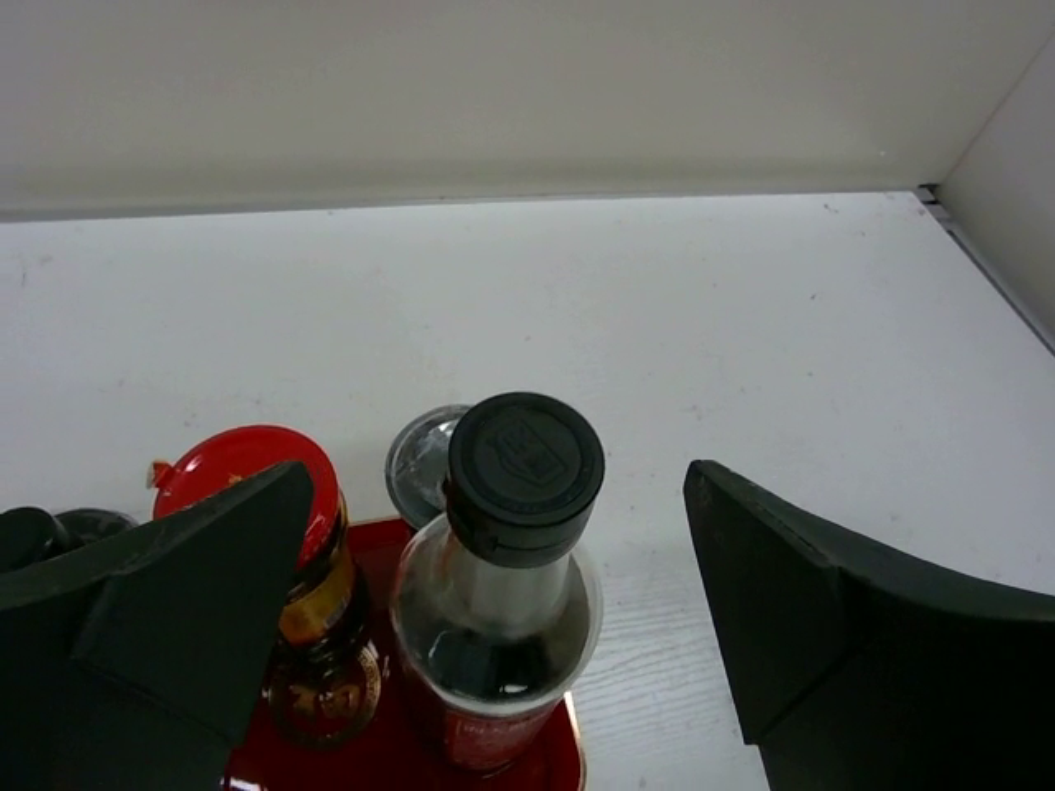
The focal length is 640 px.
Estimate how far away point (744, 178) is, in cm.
63.3
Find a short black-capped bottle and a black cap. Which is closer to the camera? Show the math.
Short black-capped bottle: at (497, 597), depth ≈ 15.7 cm
Black cap: at (525, 477), depth ≈ 12.5 cm
Comparison: 12.5 < 15.7
Closer: black cap
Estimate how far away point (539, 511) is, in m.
0.122
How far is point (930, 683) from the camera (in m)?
0.062
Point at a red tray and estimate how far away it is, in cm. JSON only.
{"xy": [386, 757], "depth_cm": 31.1}
